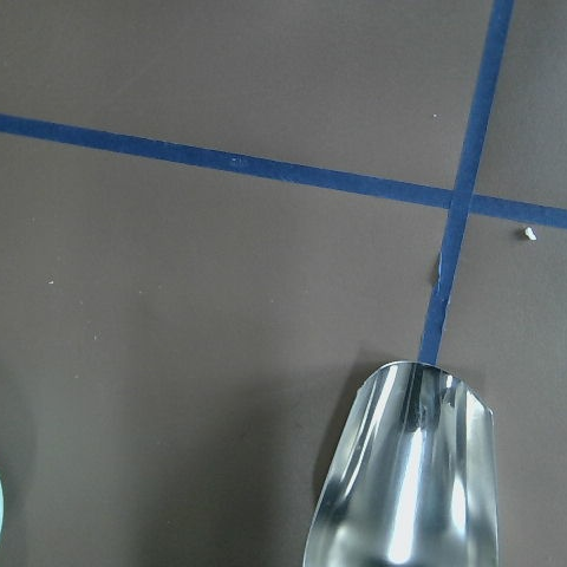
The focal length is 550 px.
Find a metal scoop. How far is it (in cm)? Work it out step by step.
Pixel: (406, 499)
Endpoints: (332, 464), (494, 464)
Size in the image = 494 − 332 = 162 px
Real size ≈ 8.5 cm
Distance from the camera = focal length × real size / size in the image = 550 × 8.5 / 162 = 28.9 cm
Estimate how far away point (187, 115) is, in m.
0.294
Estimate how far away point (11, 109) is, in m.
0.301
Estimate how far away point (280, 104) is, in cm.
29.0
